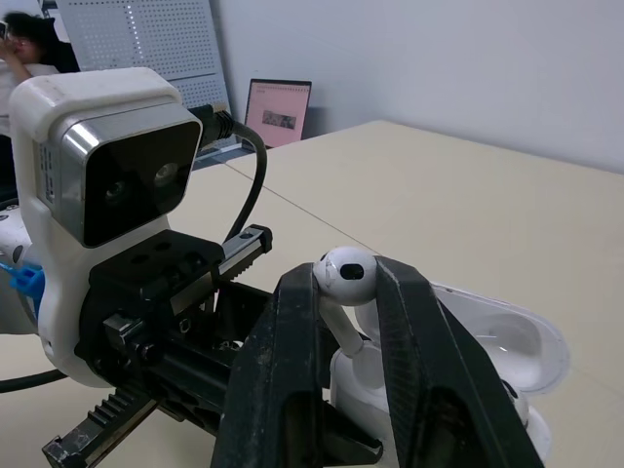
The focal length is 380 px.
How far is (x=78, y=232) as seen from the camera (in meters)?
0.109

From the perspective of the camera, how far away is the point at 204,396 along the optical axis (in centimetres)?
10.6

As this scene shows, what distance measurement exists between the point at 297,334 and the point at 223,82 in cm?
139.7

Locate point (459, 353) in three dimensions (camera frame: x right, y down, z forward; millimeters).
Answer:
(24, 20, 64)

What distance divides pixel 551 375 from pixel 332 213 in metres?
0.383

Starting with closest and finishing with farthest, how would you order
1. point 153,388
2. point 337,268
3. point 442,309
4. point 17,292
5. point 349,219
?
point 442,309
point 337,268
point 153,388
point 17,292
point 349,219

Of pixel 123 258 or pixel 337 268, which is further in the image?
pixel 123 258

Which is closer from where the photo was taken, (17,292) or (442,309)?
(442,309)

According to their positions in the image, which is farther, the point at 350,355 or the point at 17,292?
the point at 17,292

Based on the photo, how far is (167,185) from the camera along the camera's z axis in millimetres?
129

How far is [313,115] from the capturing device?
3.354 feet

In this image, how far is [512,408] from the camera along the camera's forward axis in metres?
0.058

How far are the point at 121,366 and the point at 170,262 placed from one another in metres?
0.039

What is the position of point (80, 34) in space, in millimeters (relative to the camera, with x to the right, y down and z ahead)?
(-674, -579, 1082)

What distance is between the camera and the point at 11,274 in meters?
0.149

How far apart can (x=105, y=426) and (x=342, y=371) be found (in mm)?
78

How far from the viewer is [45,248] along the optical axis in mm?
117

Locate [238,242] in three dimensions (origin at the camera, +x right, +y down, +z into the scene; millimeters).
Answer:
(-33, 3, 168)

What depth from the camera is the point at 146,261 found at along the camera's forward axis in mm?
129

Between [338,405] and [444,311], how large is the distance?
0.167 ft

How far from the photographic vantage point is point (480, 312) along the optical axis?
107 millimetres

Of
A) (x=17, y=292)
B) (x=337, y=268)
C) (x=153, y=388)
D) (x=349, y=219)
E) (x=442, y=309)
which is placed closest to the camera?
(x=442, y=309)

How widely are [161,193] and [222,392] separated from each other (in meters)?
0.068
